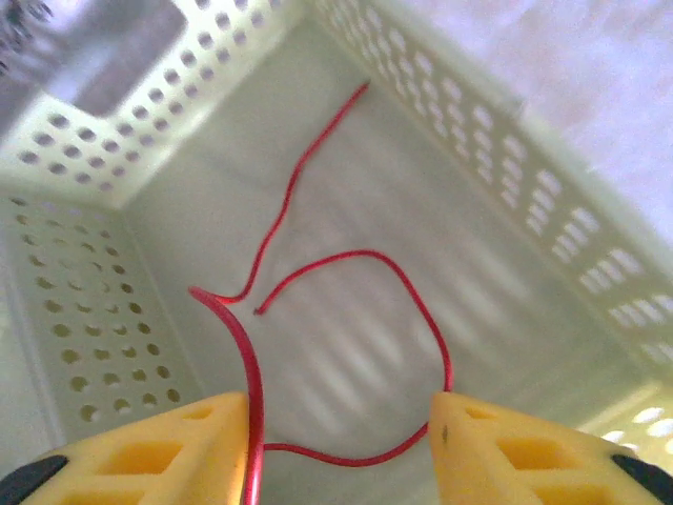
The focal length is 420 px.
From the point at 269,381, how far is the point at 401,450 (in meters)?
0.08

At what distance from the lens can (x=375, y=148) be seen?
218 mm

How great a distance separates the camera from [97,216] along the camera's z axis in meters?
0.27

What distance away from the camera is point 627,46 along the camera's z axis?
0.592 ft

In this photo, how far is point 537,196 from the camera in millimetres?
142

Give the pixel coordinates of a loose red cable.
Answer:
(352, 253)

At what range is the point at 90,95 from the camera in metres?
0.23

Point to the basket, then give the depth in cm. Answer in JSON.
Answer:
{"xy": [494, 179], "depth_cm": 17.1}

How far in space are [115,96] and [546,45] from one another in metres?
0.23

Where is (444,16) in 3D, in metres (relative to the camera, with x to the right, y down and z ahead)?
(0.057, -0.128, 0.218)

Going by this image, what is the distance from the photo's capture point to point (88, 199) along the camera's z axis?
272 millimetres

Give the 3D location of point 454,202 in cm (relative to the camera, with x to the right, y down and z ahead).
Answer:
(5.6, -2.6, 19.6)

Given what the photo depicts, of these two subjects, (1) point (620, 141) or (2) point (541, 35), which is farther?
(2) point (541, 35)

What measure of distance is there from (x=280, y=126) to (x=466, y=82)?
5.57 inches

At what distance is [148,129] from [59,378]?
15.5 cm

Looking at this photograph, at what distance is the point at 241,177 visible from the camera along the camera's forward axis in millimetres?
253

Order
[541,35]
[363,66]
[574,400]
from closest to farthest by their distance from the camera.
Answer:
[574,400] < [541,35] < [363,66]

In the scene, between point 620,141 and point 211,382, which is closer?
point 620,141

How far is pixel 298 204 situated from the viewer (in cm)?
23.2
